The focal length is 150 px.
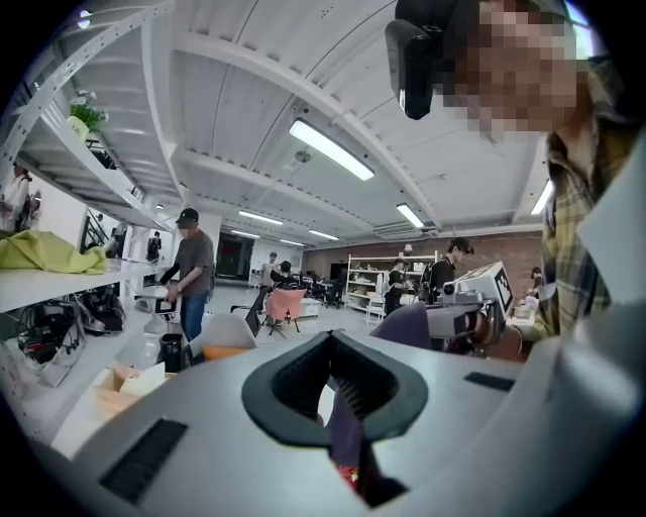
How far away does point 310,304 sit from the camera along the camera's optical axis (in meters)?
3.927

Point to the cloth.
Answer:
(347, 429)

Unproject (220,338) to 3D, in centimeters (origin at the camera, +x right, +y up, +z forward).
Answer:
(-75.9, -58.4, 89.5)

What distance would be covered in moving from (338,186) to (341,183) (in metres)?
0.131

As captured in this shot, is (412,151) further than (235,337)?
Yes

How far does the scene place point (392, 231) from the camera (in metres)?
4.283

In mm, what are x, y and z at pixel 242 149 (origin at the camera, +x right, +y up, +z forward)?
(-1301, 1687, 1921)

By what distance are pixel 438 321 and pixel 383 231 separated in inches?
185.90

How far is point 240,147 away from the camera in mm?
1874

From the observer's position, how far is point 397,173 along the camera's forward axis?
1.911 meters

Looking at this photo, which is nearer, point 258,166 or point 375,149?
point 375,149

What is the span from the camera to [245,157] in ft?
6.868

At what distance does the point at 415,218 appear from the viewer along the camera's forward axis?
288.8 cm

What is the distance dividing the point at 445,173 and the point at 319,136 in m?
2.033

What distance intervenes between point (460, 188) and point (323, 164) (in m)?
2.482

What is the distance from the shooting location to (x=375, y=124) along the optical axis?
138.9 centimetres

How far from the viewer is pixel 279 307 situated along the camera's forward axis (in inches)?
98.80

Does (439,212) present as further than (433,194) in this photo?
Yes
